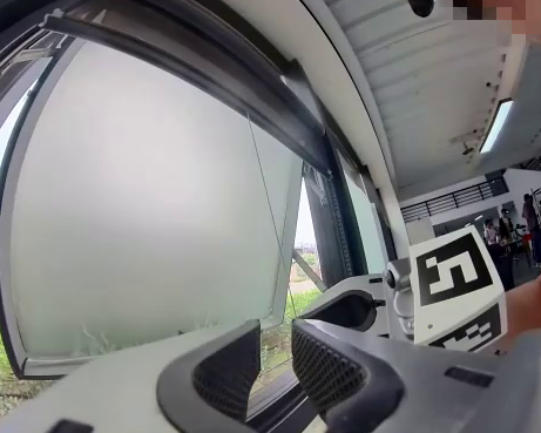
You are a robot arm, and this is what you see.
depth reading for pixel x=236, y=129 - 52.9 cm
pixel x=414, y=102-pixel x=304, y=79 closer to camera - pixel x=304, y=79
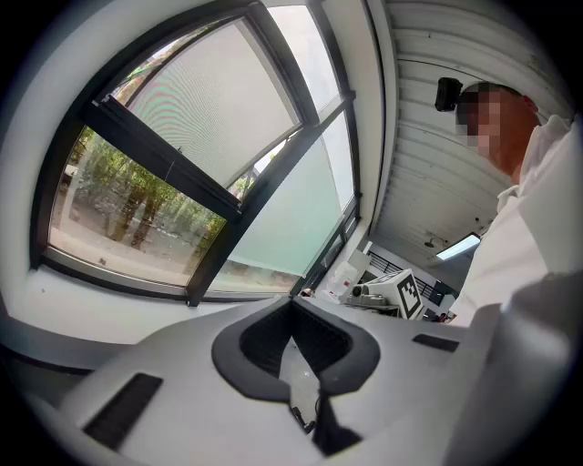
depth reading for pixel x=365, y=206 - 258.1 cm
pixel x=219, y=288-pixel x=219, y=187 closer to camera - pixel x=219, y=187
